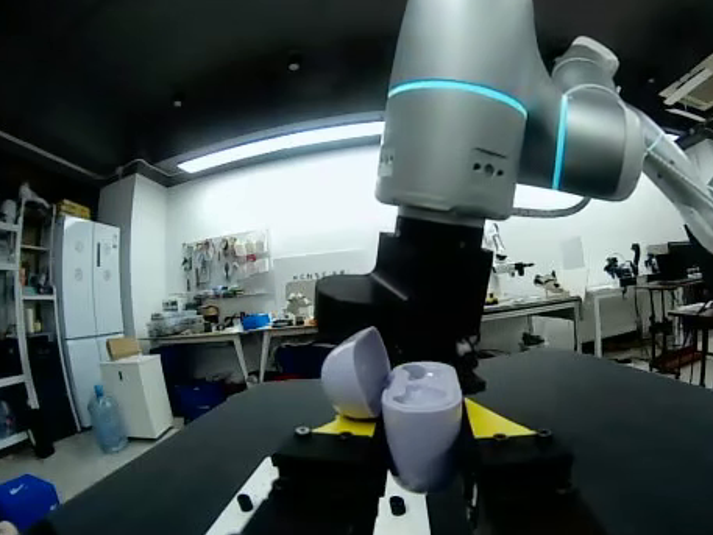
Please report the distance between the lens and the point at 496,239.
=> 2.59 m
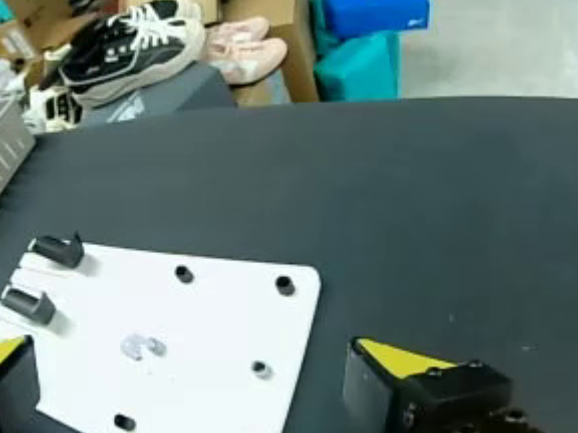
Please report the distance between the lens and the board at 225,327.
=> 0.28 m
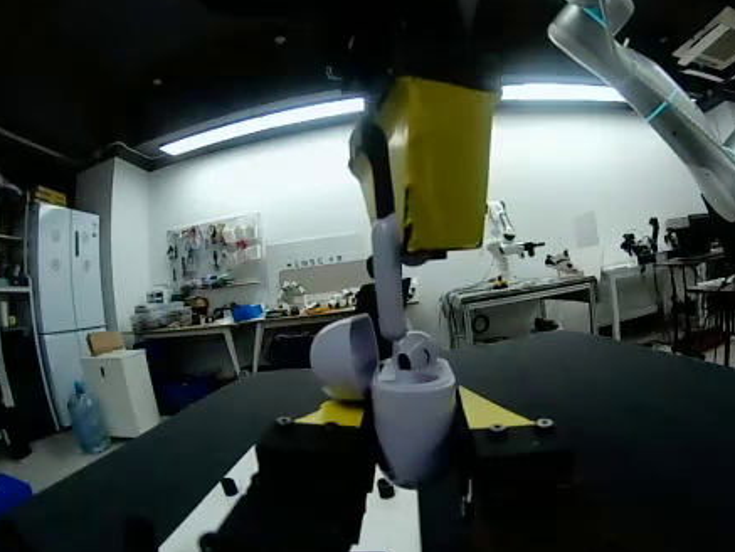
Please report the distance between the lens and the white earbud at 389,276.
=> 0.09 m
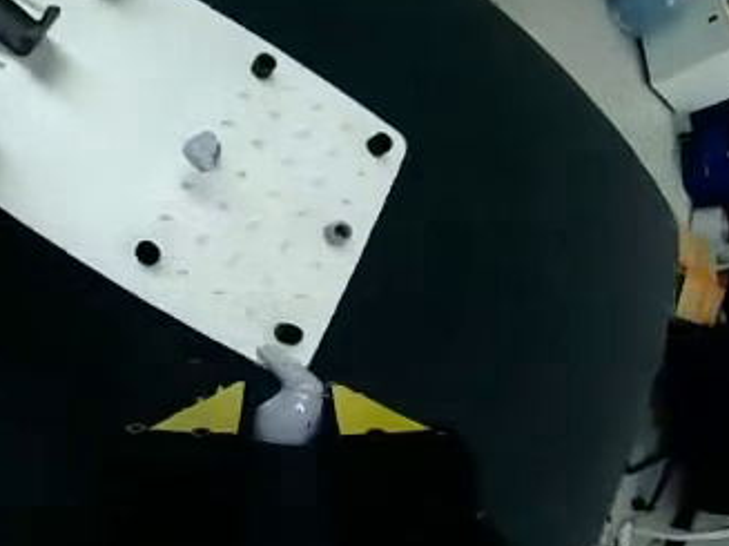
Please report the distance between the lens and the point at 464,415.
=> 0.30 m
